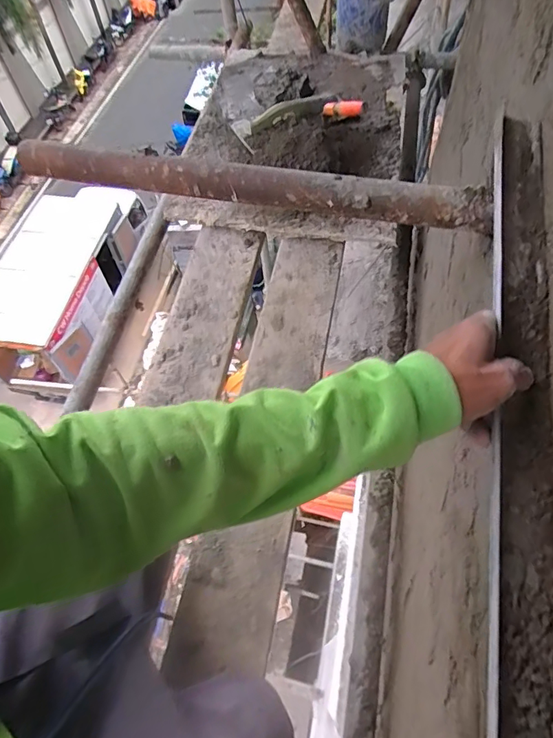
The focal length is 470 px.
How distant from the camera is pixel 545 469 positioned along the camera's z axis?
0.30 m

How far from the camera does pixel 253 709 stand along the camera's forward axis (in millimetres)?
547

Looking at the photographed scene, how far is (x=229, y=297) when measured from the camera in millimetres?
1033

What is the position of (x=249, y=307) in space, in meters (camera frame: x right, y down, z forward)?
(-0.058, -0.131, 1.000)

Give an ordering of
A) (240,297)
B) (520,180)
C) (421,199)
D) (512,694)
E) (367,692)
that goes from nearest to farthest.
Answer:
(512,694), (520,180), (421,199), (367,692), (240,297)

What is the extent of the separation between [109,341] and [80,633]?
0.64m

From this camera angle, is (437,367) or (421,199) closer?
(437,367)

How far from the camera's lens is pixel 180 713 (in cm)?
50.1

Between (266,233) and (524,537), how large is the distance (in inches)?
36.93

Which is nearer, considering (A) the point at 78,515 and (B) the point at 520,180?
(A) the point at 78,515

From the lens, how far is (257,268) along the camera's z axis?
3.579 feet

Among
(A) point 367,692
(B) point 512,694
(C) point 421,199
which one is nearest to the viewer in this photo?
(B) point 512,694

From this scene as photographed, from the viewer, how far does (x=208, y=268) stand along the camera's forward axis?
1077 millimetres

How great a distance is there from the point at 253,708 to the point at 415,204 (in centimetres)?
61.8

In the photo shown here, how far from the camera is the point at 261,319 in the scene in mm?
973

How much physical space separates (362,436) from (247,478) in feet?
0.24

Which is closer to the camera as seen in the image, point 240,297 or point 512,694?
point 512,694

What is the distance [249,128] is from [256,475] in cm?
119.8

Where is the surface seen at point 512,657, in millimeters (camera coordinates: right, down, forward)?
(133, 162, 264)

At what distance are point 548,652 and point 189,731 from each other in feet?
1.31

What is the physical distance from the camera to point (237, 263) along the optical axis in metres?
1.09

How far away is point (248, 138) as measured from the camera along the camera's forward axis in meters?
1.23

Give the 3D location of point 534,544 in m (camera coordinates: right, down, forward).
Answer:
(0.155, 0.106, 0.282)
